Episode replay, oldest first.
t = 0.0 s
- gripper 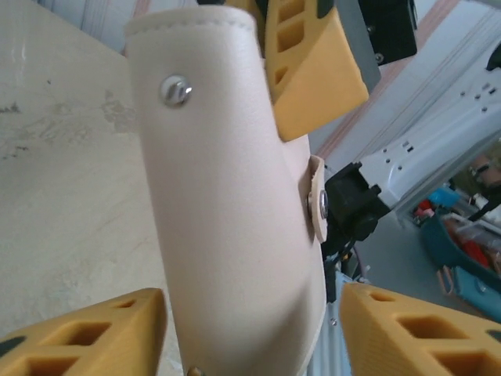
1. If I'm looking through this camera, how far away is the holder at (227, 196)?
7.0 centimetres
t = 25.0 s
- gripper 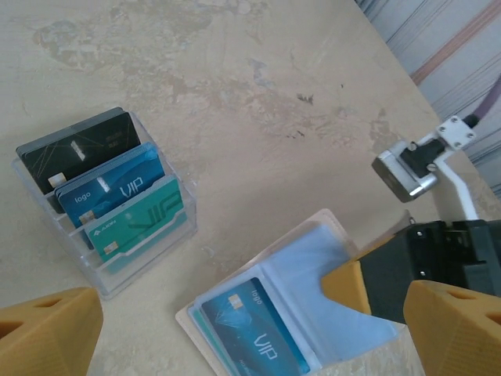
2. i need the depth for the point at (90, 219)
24.4 centimetres
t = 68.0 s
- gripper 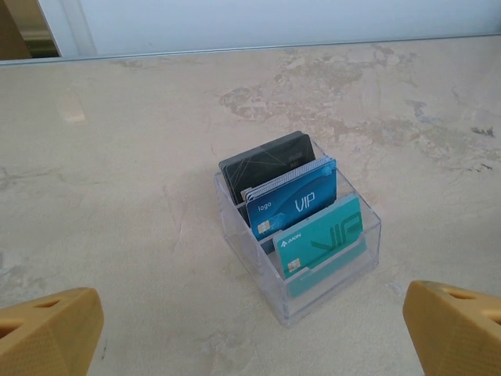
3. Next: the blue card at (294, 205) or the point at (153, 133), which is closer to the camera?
The blue card at (294, 205)
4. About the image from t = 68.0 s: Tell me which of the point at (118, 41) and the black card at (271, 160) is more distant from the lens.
The point at (118, 41)
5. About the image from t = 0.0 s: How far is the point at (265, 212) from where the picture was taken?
7.6 centimetres
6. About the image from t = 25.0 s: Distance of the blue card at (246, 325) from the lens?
24.5 centimetres
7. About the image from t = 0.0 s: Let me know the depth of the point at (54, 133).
40.4 centimetres
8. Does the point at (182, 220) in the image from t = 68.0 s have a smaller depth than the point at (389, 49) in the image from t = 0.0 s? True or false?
False
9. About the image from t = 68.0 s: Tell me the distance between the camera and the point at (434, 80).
49.6 centimetres
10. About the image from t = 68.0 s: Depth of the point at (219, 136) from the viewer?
37.9 centimetres
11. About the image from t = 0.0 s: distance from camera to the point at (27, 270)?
27.4 centimetres
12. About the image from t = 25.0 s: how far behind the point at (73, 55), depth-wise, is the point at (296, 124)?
9.0 centimetres
